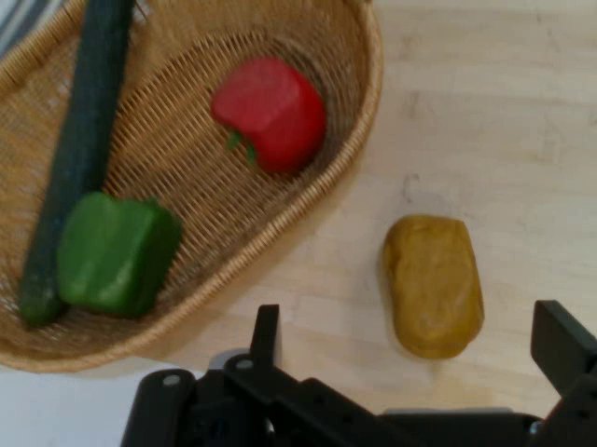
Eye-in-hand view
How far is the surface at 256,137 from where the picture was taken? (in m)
Approximately 0.374m.
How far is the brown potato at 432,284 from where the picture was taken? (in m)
Approximately 0.334m.
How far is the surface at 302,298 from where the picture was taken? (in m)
Approximately 0.398m.
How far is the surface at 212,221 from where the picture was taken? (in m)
Approximately 0.430m.
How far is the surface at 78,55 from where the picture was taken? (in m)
Approximately 0.419m.
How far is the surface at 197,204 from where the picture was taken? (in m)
Approximately 0.436m.
